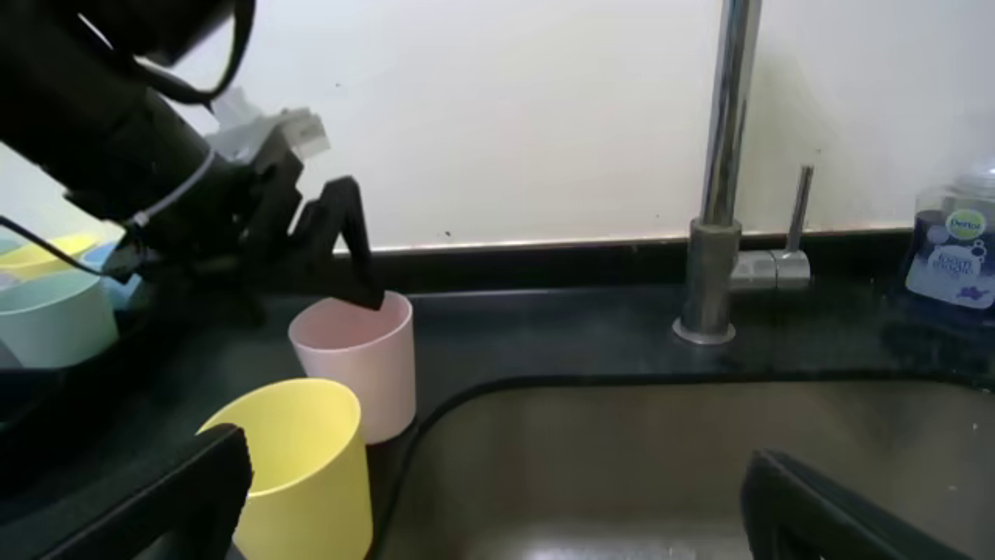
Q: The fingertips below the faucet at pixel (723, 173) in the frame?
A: yes
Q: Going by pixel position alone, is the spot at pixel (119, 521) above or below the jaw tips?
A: below
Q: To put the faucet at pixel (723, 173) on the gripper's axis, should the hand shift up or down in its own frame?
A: down
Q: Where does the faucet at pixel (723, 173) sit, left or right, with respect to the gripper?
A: right
